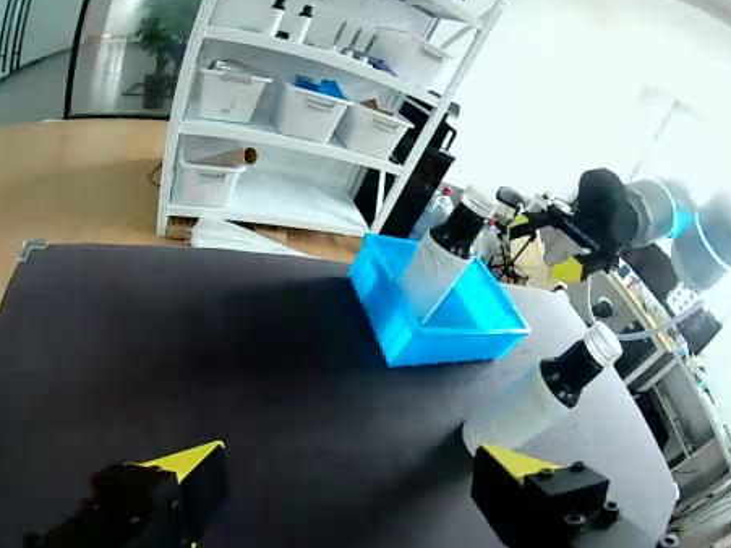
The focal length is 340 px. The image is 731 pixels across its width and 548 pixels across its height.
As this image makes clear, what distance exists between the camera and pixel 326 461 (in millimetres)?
264

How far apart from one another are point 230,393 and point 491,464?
0.251 metres

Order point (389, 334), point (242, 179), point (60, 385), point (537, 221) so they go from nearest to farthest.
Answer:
1. point (60, 385)
2. point (389, 334)
3. point (537, 221)
4. point (242, 179)

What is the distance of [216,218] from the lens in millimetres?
1461

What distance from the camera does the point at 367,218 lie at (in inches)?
79.14

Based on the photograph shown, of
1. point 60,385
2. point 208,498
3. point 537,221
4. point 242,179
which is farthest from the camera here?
point 242,179

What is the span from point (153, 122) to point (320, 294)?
293.8cm

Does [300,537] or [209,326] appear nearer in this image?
[300,537]

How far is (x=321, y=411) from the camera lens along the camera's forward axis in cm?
30.3

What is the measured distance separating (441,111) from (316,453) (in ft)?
5.199

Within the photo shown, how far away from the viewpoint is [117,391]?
0.725ft

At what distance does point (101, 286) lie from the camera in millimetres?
287

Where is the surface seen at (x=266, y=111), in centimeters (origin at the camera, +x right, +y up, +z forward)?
(-45.3, 79.2, 145.2)

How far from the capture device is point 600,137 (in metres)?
2.329

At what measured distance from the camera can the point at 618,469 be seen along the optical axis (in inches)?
16.79

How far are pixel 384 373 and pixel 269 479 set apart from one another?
18.3 cm

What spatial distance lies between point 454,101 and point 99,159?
2.392 meters

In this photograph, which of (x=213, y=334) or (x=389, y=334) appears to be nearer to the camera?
(x=213, y=334)

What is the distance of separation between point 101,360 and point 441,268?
0.369 m

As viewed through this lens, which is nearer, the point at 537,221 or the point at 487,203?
the point at 487,203

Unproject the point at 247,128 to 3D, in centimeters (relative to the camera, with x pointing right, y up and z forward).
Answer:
(-47.1, 61.1, 125.8)

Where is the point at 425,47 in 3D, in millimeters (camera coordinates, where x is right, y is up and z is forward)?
(271, 1013, 1257)

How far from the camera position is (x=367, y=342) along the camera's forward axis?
40.1cm
